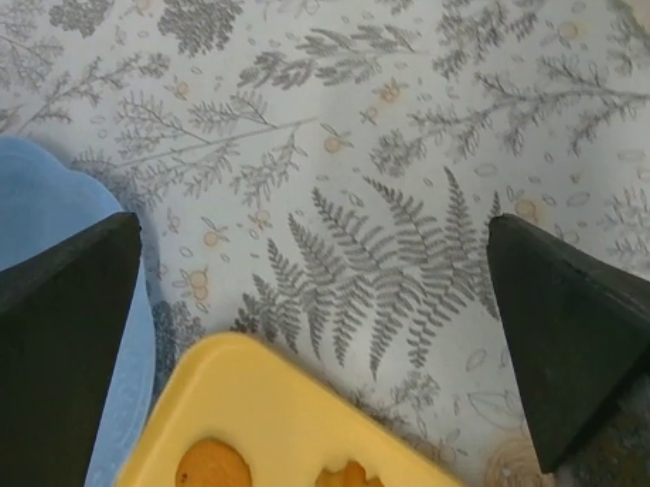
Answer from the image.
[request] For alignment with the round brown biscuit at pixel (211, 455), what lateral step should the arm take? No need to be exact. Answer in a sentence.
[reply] Lining my fingers up with the round brown biscuit at pixel (211, 455) takes a sideways move of 0.05 m to the left.
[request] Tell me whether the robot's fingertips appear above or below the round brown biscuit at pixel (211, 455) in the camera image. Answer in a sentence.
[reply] The robot's fingertips appear above the round brown biscuit at pixel (211, 455) in the camera image.
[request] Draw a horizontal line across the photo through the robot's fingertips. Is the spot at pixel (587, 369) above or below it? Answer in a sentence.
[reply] The spot at pixel (587, 369) appears below the robot's fingertips in the photo.
